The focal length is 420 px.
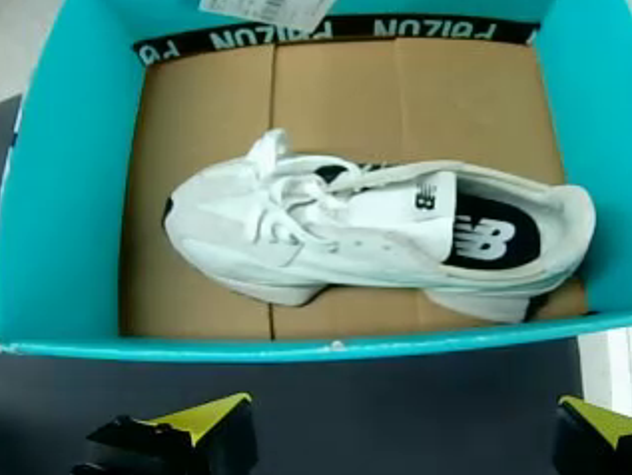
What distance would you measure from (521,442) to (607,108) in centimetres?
26.6

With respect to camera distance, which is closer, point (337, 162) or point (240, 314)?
point (337, 162)

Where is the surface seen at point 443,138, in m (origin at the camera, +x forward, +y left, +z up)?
(0.338, -0.105, 0.084)

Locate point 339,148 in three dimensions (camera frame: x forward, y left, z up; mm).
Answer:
(348, -19, 74)

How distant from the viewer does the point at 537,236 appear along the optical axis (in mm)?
264

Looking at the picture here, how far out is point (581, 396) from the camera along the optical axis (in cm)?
27.7

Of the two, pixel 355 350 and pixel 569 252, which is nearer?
pixel 355 350

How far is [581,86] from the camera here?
0.272 m

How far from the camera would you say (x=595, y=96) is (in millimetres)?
254

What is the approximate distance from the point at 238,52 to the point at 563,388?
1.378 ft

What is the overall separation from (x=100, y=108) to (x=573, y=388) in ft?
1.498

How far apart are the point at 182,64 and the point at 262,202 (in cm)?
22.5

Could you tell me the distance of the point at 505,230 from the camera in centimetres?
27.0

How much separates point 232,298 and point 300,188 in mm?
115

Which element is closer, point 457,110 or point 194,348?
point 194,348

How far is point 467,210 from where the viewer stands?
0.276 m

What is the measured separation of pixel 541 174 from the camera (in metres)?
0.318

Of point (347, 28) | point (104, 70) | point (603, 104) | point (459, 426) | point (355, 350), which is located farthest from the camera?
point (347, 28)

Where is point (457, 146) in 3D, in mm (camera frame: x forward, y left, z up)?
(335, -116, 78)

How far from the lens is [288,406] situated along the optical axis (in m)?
0.308

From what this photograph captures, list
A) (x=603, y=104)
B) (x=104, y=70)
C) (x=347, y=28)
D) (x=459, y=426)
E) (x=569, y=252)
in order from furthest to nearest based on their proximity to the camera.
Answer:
1. (x=347, y=28)
2. (x=104, y=70)
3. (x=459, y=426)
4. (x=603, y=104)
5. (x=569, y=252)

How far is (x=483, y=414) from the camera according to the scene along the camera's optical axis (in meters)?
0.286

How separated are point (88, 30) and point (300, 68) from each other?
0.198 metres
